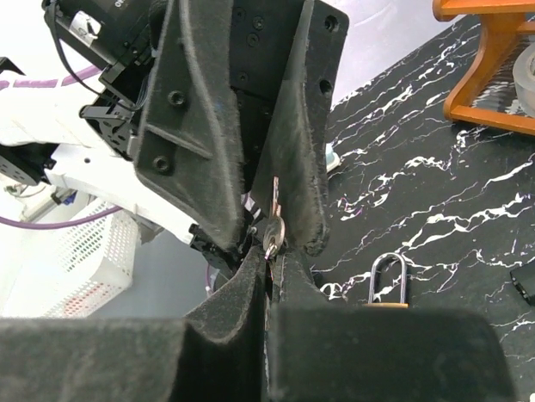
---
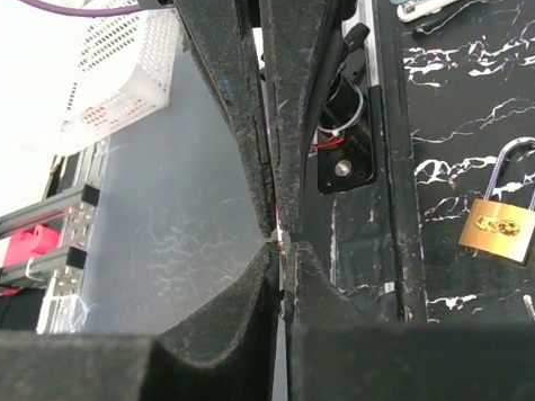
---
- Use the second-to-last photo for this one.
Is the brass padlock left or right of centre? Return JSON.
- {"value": "right"}
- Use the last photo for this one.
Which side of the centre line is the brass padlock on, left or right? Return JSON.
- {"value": "right"}
